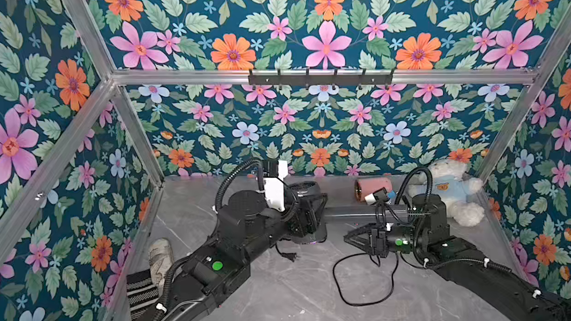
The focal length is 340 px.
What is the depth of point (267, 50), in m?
0.904
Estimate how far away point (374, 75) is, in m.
0.944
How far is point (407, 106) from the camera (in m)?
1.042
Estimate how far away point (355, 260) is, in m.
1.020
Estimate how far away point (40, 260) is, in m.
0.737
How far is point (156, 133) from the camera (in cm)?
112.2
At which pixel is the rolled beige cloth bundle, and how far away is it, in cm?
(160, 252), 99.1 cm
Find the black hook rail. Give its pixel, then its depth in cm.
(308, 79), 93.4 cm
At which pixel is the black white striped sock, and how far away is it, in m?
(135, 287), 0.950 m
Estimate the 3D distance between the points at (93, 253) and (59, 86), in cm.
42.9
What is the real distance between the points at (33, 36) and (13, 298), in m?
0.540
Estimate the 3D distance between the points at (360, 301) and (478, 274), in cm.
41.5
